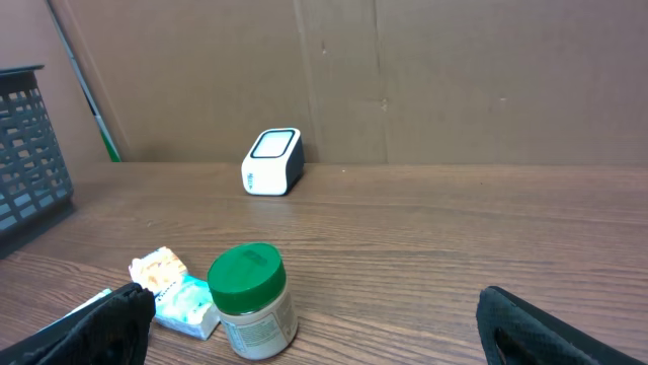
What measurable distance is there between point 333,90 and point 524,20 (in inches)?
12.51

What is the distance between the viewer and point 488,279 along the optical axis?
0.337 metres

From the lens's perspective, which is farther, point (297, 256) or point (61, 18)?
point (61, 18)

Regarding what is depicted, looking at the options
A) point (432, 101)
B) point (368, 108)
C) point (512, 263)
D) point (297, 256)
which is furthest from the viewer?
point (368, 108)

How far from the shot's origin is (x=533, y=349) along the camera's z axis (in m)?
0.075

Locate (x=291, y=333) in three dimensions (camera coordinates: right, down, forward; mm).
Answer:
(-27, 138, 298)

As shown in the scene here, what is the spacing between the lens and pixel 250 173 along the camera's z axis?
588mm

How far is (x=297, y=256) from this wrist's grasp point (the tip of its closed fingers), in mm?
336

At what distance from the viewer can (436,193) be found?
0.511 m

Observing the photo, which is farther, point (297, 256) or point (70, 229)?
point (70, 229)

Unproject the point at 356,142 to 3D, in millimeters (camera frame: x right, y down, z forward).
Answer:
(71, -77, 655)

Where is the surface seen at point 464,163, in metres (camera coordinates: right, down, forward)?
(0.257, -0.031, 0.589)

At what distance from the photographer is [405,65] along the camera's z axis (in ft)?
1.823

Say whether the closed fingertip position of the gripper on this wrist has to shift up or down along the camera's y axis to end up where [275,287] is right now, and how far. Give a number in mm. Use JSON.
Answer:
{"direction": "down", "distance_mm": 53}

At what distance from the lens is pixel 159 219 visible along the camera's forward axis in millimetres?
581

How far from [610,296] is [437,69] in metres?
0.383

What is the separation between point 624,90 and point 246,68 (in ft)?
2.069

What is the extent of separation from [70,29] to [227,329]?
944mm

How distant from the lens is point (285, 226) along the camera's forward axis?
493 mm

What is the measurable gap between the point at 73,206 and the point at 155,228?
27.6cm

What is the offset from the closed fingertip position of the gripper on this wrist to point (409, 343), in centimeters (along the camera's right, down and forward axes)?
(7.8, 10.7, 19.1)

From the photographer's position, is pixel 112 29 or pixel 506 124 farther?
pixel 112 29

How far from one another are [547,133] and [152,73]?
0.834 metres

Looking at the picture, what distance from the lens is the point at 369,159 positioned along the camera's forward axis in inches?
26.00

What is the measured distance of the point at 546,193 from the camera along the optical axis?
463 mm

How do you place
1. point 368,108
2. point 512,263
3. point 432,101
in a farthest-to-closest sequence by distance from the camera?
point 368,108, point 432,101, point 512,263

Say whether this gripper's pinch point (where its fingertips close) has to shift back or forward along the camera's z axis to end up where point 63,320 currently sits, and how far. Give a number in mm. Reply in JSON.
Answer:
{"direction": "back", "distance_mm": 26}
